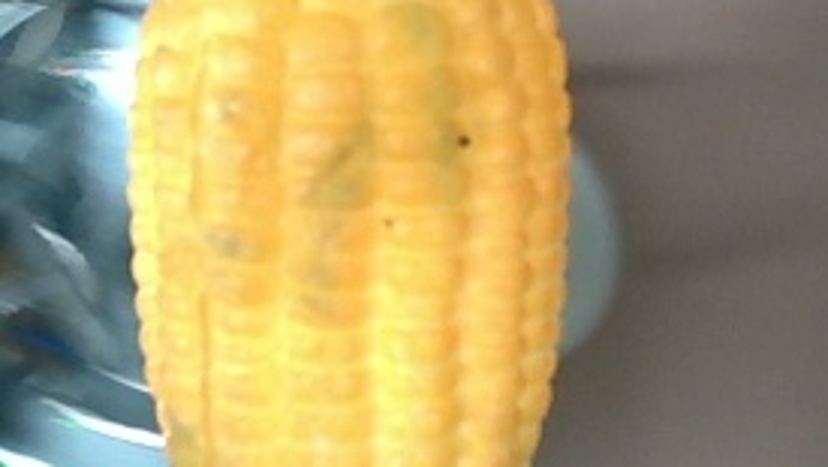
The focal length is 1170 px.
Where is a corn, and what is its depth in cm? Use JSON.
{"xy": [350, 106], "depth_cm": 11.6}
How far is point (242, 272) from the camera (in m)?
0.118
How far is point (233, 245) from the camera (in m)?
0.118
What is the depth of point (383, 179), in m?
0.116
